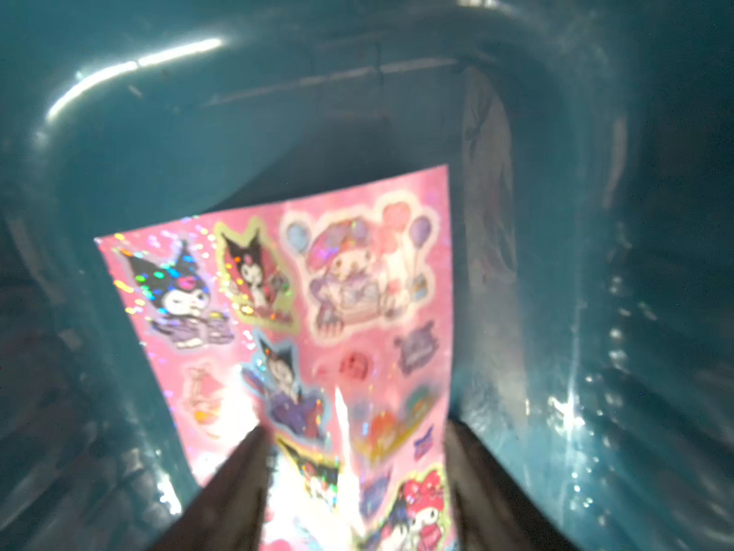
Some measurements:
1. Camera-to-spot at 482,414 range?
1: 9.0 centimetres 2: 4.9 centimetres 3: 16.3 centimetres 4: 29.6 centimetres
1
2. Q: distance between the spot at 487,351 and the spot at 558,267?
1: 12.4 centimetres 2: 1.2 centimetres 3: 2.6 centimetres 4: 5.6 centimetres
3
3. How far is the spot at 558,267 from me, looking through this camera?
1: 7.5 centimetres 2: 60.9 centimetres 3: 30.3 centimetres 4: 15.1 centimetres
1
